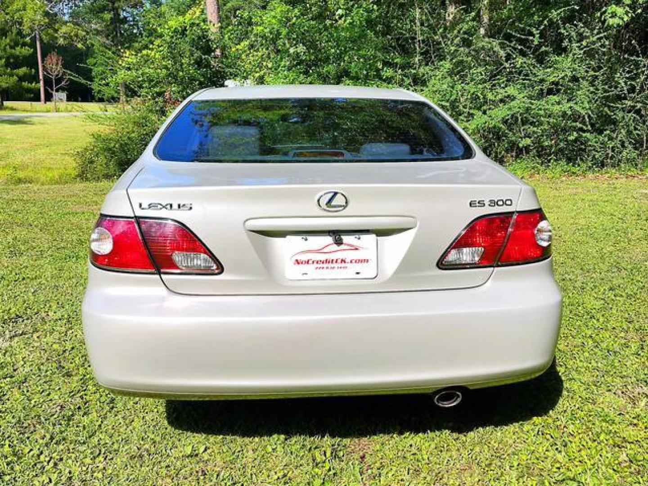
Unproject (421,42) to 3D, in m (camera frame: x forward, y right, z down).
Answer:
(11.48, 1.93, -3.94)

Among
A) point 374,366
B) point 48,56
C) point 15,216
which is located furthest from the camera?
point 48,56

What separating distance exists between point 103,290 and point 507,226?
1.44 meters

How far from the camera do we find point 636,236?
5754 millimetres

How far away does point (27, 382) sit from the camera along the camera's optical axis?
2.88m

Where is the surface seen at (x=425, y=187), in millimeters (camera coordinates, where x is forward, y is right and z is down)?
(1981, 344, -188)

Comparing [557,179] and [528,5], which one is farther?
[528,5]

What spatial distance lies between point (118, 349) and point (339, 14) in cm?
1078

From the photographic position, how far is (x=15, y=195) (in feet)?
28.4

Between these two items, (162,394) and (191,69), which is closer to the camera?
(162,394)

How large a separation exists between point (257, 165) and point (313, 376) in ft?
2.71

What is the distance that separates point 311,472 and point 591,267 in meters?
3.42

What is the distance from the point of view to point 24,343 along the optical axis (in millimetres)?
3312

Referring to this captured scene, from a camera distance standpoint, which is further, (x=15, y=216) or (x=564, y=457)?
(x=15, y=216)

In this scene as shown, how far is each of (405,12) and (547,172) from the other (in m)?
4.26

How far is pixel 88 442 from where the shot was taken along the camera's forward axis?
2393 millimetres

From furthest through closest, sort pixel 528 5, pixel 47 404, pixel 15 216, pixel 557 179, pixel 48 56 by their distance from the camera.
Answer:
pixel 48 56 > pixel 528 5 > pixel 557 179 > pixel 15 216 > pixel 47 404

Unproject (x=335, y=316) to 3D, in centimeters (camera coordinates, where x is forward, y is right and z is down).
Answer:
(192, 4, 24)

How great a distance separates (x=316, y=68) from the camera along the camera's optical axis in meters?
11.2

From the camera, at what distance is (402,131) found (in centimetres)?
273

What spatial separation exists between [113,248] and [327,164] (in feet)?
2.74

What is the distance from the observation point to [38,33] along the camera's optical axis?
4697 centimetres

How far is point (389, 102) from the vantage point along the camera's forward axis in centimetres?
306
